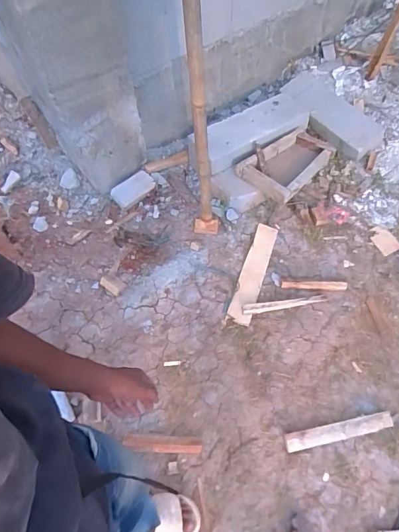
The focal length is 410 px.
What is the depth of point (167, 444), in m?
1.353
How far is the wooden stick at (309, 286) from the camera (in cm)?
171.8
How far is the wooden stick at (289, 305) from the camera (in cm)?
167.1
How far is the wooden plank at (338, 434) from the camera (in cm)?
140.5
